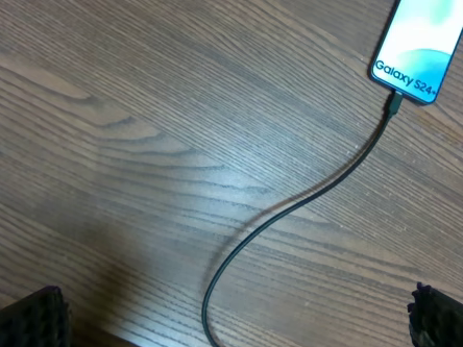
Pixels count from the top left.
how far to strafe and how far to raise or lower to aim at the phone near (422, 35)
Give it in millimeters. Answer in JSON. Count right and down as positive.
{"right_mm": 193, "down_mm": -61}
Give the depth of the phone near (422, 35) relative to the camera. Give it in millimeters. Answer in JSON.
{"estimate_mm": 336}
